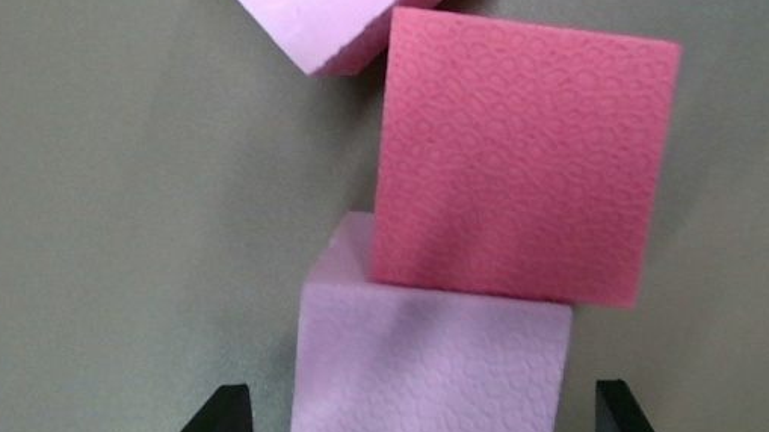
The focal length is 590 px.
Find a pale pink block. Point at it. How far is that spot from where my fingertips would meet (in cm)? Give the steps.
Where the fingertips would meet: pixel (425, 390), depth ≈ 16.4 cm
Pale pink block: pixel (425, 398), depth ≈ 13.0 cm
Ahead = object depth − fingertip depth = 13.0 − 16.4 = -3.4 cm
Right of the fingertips ≈ 0.2 cm
Down from the fingertips ≈ -1.1 cm
Distance = √(ahead² + right² + down²) = √((-3.4)² + 0.2² + (-1.1)²) = 3.6 cm
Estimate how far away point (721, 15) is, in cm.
17.6
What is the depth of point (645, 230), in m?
0.125
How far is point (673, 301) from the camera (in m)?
0.193
